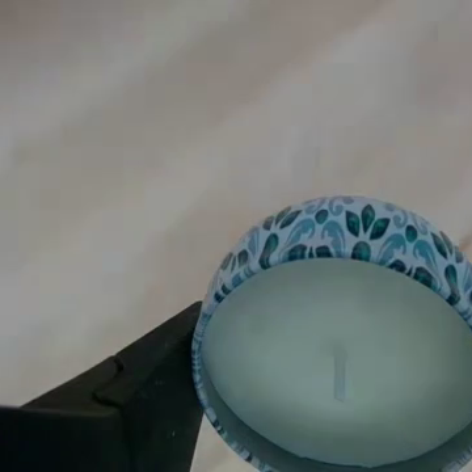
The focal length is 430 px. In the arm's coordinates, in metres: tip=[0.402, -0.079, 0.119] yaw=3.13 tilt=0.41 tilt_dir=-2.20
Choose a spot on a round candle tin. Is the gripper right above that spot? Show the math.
Round candle tin: at (346, 333)
Spot straight below the gripper: (333, 314)
Offset right in the picture ≈ -0.005 m, after correcting for the viewing angle (in raw pixels, the point is right of the landing spot)
Offset up in the picture ≈ 0.001 m
Picture right, in the arm's axes = (cos(yaw), sin(yaw)) = (cos(3.13), sin(3.13)) = (-1.000, 0.012)
Picture up, in the arm's axes = (-sin(yaw), cos(yaw)) = (-0.012, -1.000)
Move = offset right * picture right + offset up * picture up = -0.005 * (-1.000, 0.012) + 0.001 * (-0.012, -1.000) = (0.005, -0.001) m
New position = tip + move = (0.402, -0.079) + (0.005, -0.001) = (0.407, -0.080) m
Distance to move = sqrt(0.005^2 + (-0.001)^2) = 0.005 m
Lined up (within 0.02 m)? 0.005 < 0.02, so yes
